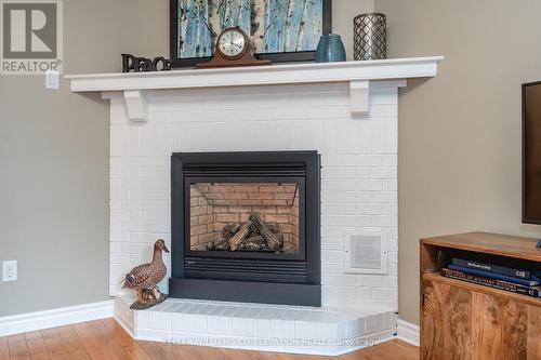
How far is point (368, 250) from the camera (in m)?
2.45
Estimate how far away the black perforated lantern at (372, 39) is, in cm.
236.9
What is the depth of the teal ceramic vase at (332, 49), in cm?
236.5
